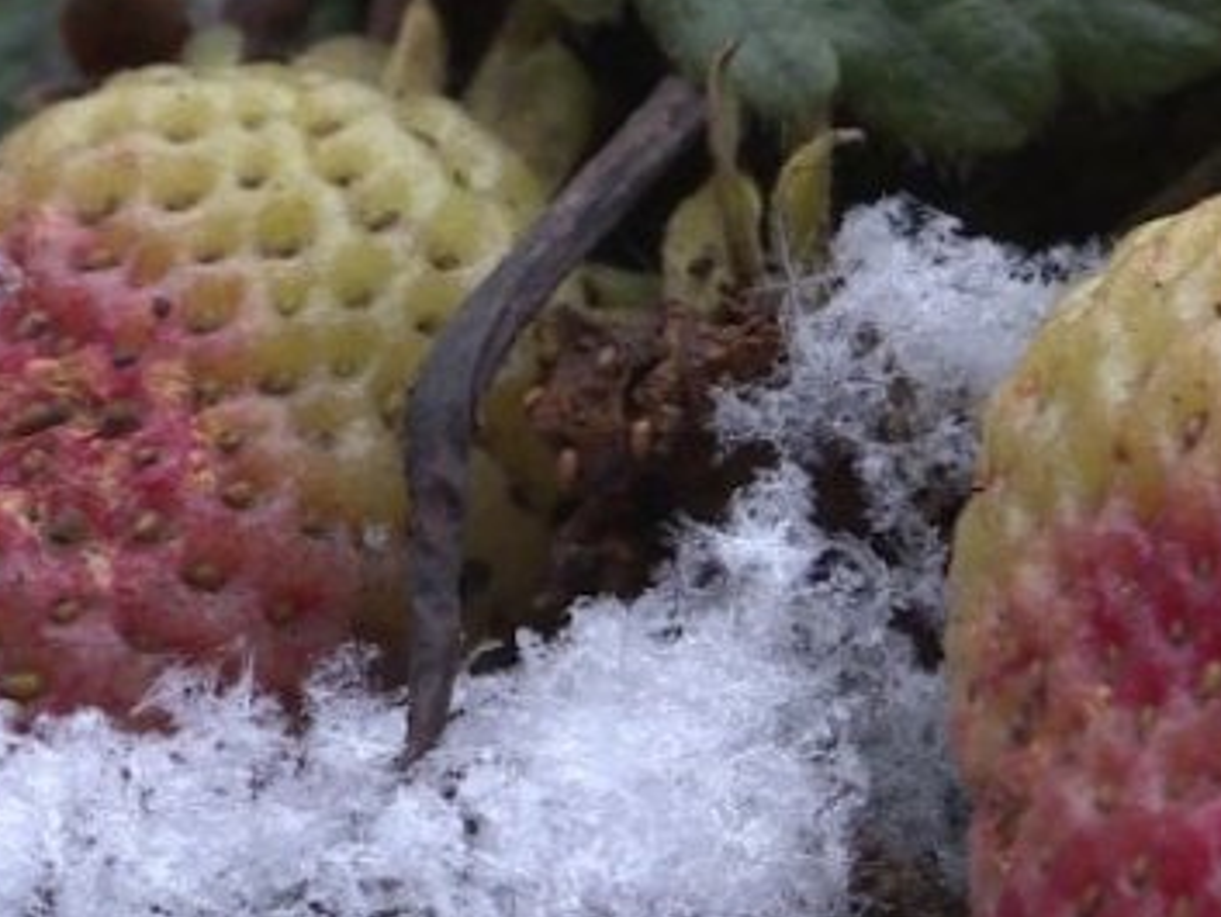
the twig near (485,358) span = 23 millimeters
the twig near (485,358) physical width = 2 millimeters
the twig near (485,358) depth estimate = 164 millimeters
